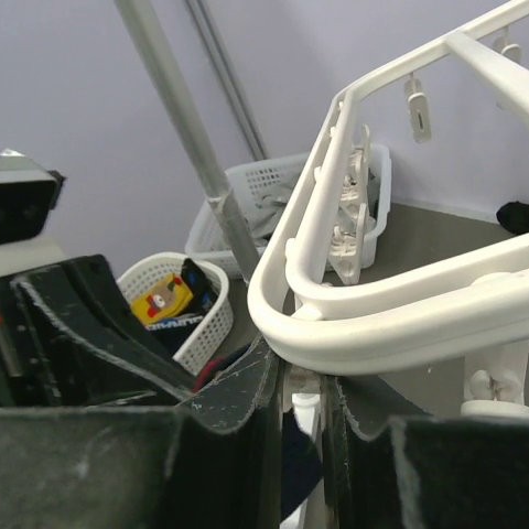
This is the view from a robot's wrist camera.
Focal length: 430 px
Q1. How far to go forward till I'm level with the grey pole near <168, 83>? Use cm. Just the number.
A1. 19.3

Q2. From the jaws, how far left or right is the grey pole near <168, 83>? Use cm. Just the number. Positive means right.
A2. -9.2

